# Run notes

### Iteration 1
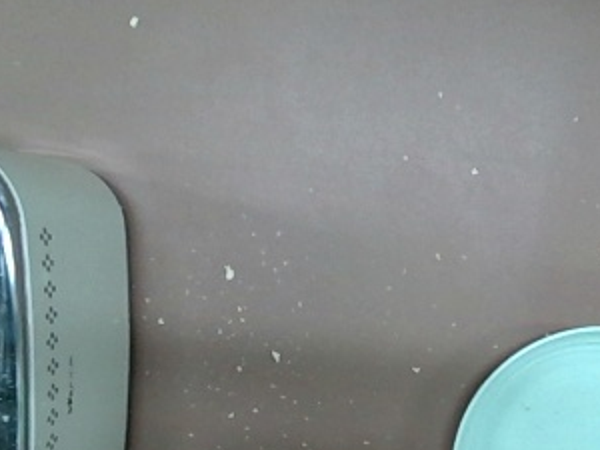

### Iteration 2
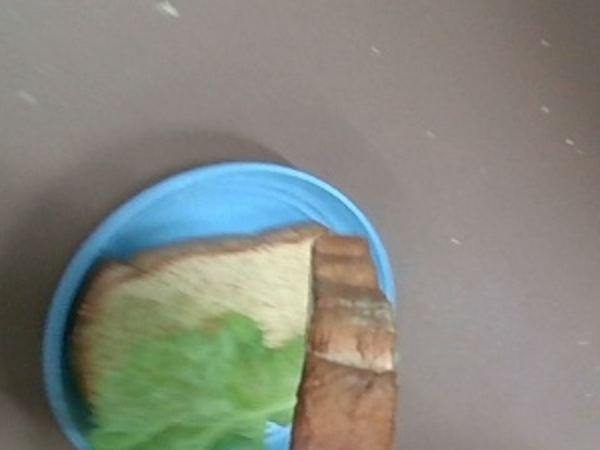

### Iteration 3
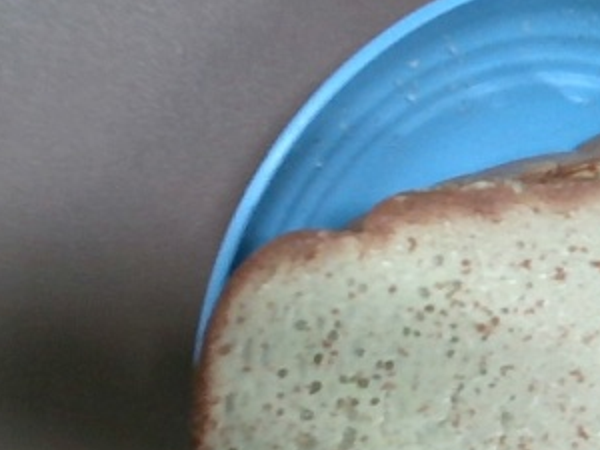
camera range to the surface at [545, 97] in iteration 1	52.4 centimetres
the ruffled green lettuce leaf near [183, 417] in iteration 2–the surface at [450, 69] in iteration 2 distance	25.3 centimetres
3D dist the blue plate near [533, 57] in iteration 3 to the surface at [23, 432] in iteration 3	15.3 centimetres
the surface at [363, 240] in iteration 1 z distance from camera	53.4 centimetres
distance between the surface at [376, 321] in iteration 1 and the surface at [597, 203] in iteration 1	17.2 centimetres
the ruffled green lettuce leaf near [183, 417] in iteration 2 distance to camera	40.7 centimetres
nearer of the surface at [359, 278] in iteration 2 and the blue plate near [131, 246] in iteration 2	the surface at [359, 278] in iteration 2
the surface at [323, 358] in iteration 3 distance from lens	15.4 centimetres
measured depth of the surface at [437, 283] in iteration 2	51.6 centimetres
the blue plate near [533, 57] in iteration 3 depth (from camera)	19.4 centimetres
